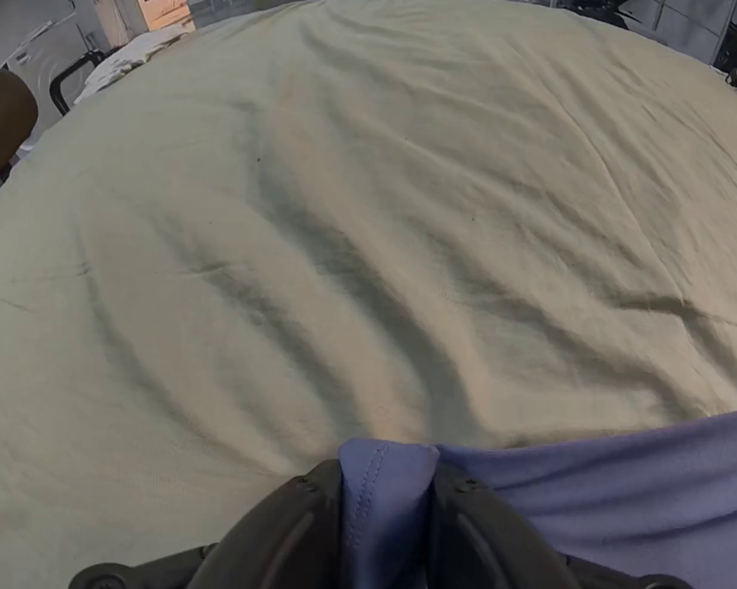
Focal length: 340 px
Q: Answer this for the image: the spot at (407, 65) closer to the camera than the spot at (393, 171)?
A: no
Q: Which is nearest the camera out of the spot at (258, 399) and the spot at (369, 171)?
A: the spot at (258, 399)
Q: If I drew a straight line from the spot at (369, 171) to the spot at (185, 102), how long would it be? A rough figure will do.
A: 0.25 meters
